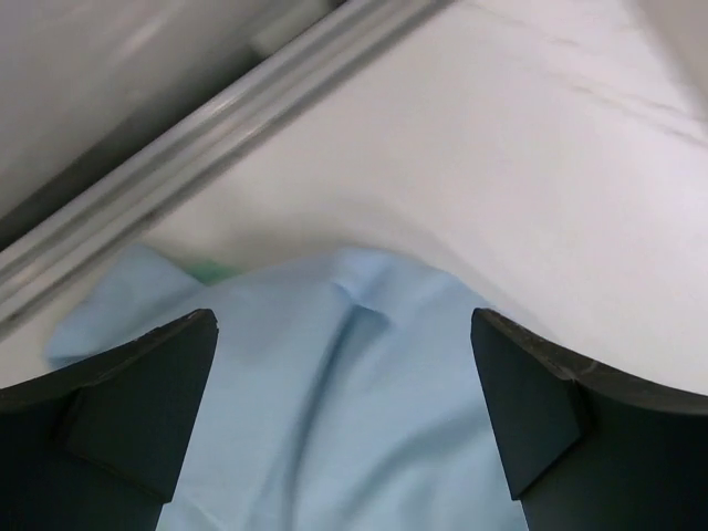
Using depth, how far is the spot at pixel (131, 379) from the spot at pixel (170, 48)? Roughly is fine. Say it as you would aloud.
thirty-one centimetres

Please tell me whether the spot at pixel (542, 75) or the spot at pixel (170, 48) is farther from the camera.
the spot at pixel (542, 75)

Is the spot at pixel (114, 167) less than 70 centimetres from the camera? Answer yes or no.
yes

Work out how far the spot at pixel (545, 99) is from the camera's viewpoint. Roughly is fine. Say it as you would aloud.
thirty-seven centimetres

Let me know whether the spot at pixel (383, 249) is farther from the camera than 20 centimetres. Answer yes or no.
yes

